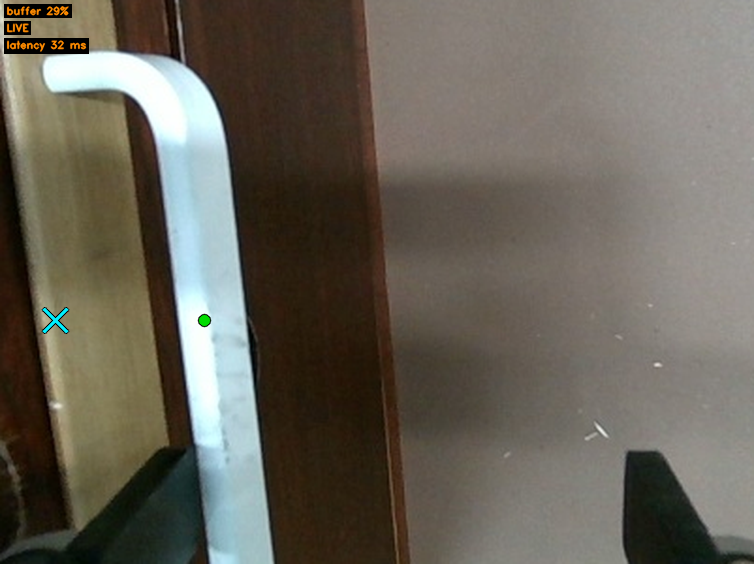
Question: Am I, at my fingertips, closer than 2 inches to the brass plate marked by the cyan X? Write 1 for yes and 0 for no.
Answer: 0

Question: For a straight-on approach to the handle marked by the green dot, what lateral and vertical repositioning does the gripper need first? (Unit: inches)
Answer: left 1.5 / up 1.7

